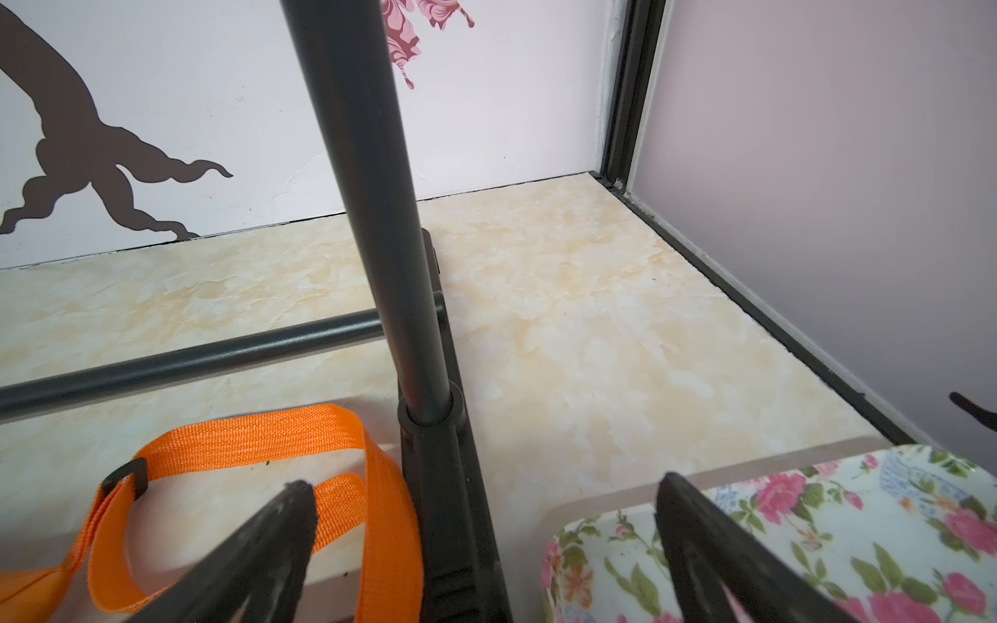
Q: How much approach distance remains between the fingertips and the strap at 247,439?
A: 8.3 centimetres
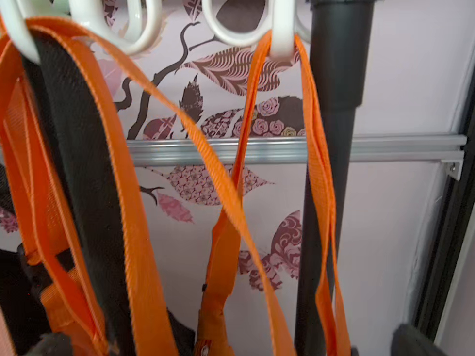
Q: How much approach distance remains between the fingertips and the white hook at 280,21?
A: 8.0 centimetres
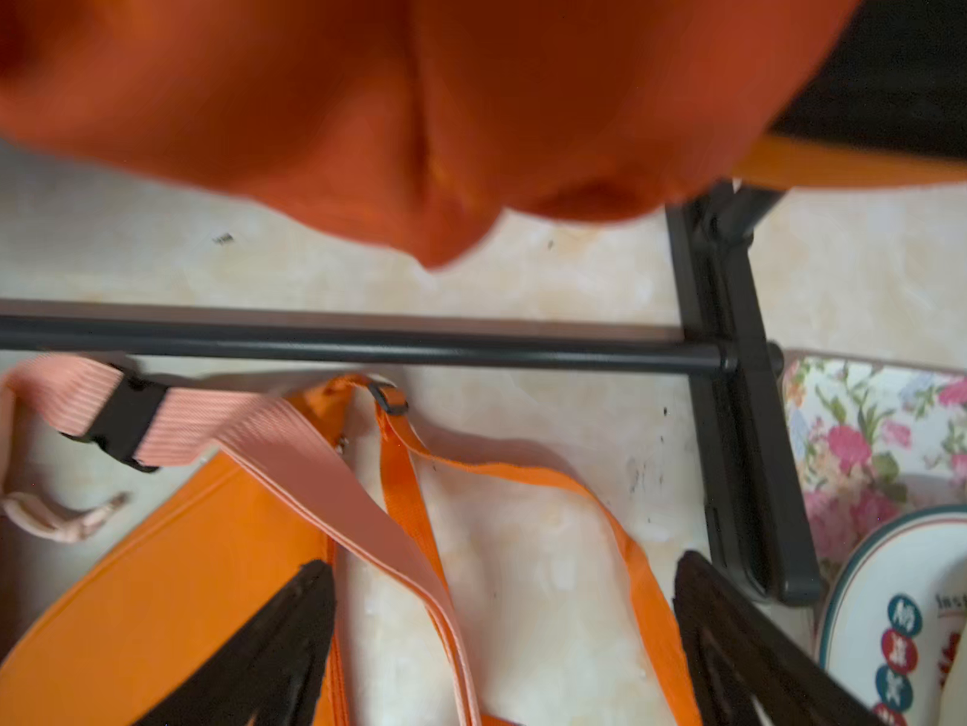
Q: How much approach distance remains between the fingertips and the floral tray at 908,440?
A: 14.3 centimetres
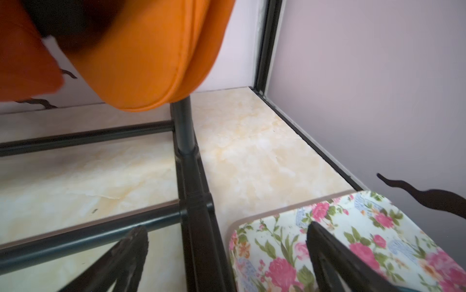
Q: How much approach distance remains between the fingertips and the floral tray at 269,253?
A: 4.5 centimetres
